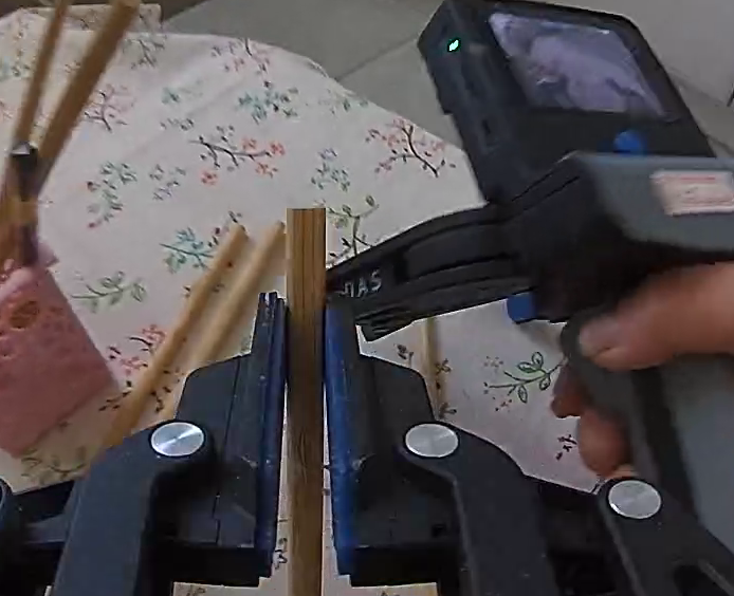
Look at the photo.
The scene depth at the pale wooden chopstick at (307,480) is 127 millimetres.
Pixel (215,461) appears at a camera distance of 81 millimetres.
The extra depth of pixel (194,294) over pixel (397,573) is 250 millimetres.
